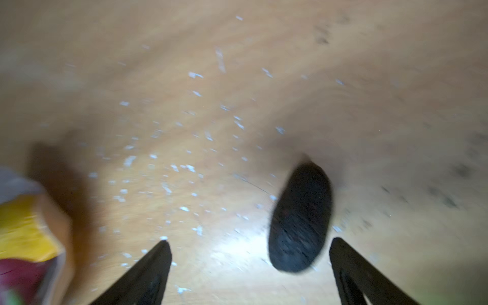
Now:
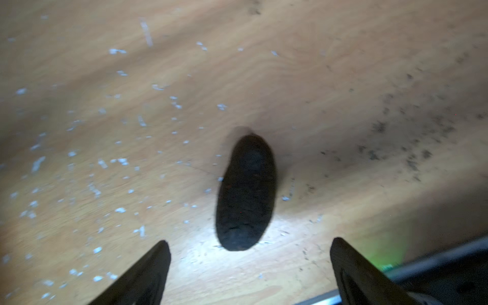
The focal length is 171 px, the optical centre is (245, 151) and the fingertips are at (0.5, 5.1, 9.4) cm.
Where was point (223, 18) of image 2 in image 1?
[290, 47]
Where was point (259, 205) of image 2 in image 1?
[313, 236]
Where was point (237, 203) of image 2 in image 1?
[292, 229]
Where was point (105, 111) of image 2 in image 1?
[181, 124]
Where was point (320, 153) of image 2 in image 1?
[382, 189]
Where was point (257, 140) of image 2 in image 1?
[315, 170]
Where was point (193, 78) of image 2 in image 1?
[256, 102]
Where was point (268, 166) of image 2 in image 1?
[324, 197]
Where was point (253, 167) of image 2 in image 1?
[309, 196]
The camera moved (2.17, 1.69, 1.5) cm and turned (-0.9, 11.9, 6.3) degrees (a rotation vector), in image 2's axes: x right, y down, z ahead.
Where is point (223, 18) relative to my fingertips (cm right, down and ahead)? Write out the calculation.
Same point in image 1: (290, 47)
Lens distortion: small
With the camera's turn undone = (290, 47) rotated by (0.9, -11.9, -6.3) degrees = (242, 44)
Parallax in y = 44 − 18 = 26 px
Pixels from centre = 44 − 151 = -107 px
Depth = (focal length × move down − pixels from centre × move ahead) ÷ parallax = (171 × 1.69 − (-107) × 1.5) ÷ 26 = (288.99 − (-160.5)) ÷ 26 = 449.49 ÷ 26 = 17.3 cm
Right of the camera ≈ -2.2 cm
Down from the camera ≈ -12.6 cm
From the fingertips = (right, down, depth) − fingertips = (-2.2, -12.6, 17.3) − (0.5, 5.1, 9.4) = (-2.7, -17.7, 7.9) cm
Would closing now pinch that exact spot? no
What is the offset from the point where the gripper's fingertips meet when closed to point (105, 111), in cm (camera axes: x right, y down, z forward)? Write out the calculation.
Same point in image 1: (181, 124)
Lens distortion: small
With the camera's turn undone = (181, 124) rotated by (0.9, -11.9, -6.3) degrees = (133, 128)
Parallax in x = 133 − 105 = 28 px
Pixels from centre = 133 − 245 = -112 px
Depth = (focal length × move right − pixels from centre × move ahead) ÷ parallax = (171 × 2.17 − (-112) × 1.5) ÷ 28 = (371.07 − (-168)) ÷ 28 = 539.07 ÷ 28 = 19.3 cm
Right of the camera ≈ -16.0 cm
Down from the camera ≈ -4.2 cm
From the fingertips = (right, down, depth) − fingertips = (-16.0, -4.2, 19.3) − (0.5, 5.1, 9.4) = (-16.5, -9.3, 9.9) cm
Would closing now pinch that exact spot? no
